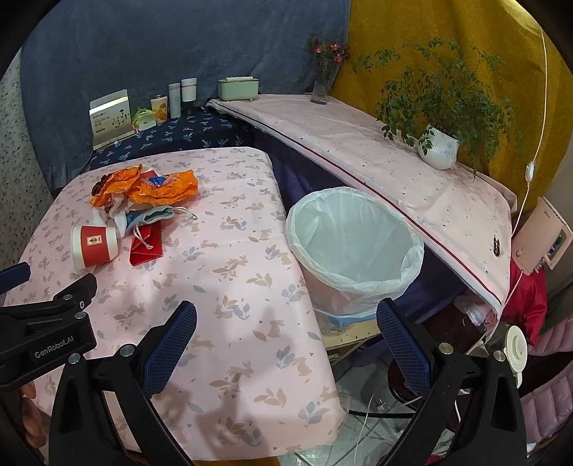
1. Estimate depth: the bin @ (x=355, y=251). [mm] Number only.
536
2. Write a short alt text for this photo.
Black gripper fingers in front of a cloth-covered table, a lined bin and a potted plant in a room with draped walls.
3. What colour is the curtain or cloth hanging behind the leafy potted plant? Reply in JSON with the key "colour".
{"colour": "yellow"}
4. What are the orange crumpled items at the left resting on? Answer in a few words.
A table with a floral cloth.
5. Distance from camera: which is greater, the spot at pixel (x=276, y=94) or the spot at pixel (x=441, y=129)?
spot at pixel (x=276, y=94)
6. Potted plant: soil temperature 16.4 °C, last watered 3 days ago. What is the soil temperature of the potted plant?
The potted plant's soil temperature is 16.4 °C.
